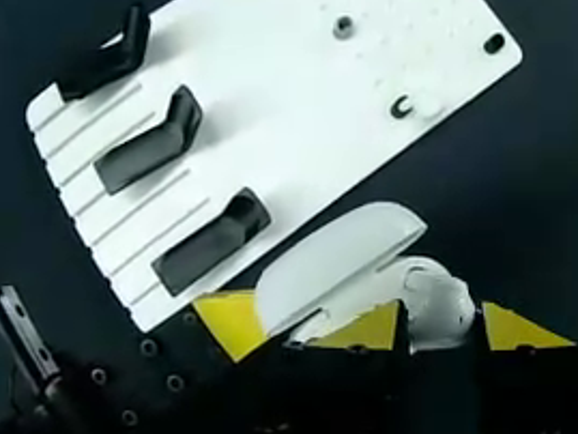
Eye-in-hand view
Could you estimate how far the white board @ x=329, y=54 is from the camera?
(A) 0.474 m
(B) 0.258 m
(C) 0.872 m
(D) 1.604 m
(B) 0.258 m

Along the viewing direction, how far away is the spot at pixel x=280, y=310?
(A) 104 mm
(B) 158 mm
(A) 104 mm

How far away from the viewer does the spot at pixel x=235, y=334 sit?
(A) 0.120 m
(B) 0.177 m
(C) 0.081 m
(A) 0.120 m

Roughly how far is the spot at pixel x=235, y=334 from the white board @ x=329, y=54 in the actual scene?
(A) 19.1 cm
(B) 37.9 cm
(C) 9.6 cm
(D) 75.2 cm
(A) 19.1 cm

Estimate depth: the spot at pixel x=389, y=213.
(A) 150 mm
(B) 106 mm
(B) 106 mm

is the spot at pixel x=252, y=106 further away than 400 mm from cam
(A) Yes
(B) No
(B) No

